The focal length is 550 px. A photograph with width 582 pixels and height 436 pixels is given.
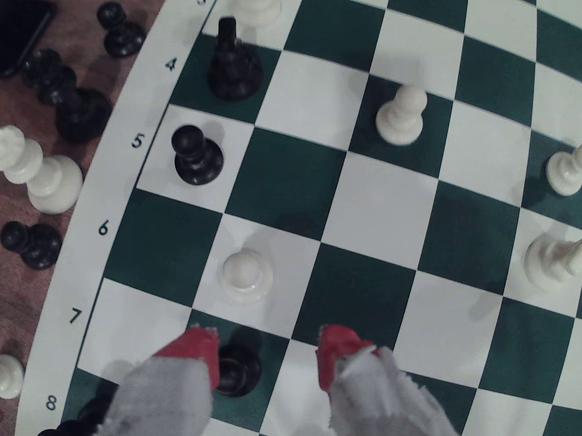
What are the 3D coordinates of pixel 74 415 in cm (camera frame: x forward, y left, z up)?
(17.6, 7.9, -7.2)

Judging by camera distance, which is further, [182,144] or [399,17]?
[399,17]

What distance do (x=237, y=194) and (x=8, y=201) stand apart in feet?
0.307

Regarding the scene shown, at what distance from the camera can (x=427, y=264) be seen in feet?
0.624

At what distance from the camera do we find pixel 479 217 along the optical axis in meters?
0.194

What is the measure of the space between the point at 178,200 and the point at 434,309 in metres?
0.099

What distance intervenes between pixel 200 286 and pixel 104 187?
0.173 ft

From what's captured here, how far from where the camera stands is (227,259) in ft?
0.610

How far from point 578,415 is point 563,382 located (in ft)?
0.058

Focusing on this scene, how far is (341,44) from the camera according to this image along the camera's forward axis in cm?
20.8

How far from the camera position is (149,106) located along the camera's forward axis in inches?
7.98

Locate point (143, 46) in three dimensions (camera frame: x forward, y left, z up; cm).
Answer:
(20.8, 5.9, 7.1)

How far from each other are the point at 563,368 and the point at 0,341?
22.0cm

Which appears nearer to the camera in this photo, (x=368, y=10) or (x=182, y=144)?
(x=182, y=144)

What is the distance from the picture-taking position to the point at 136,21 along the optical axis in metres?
0.210

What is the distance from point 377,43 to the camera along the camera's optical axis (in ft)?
0.684

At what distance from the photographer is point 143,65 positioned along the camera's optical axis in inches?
8.12

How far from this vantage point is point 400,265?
7.48 inches

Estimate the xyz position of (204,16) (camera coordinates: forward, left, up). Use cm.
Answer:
(21.1, 3.5, 8.4)

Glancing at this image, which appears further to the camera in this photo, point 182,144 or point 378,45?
point 378,45

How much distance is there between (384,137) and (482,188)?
0.139 ft
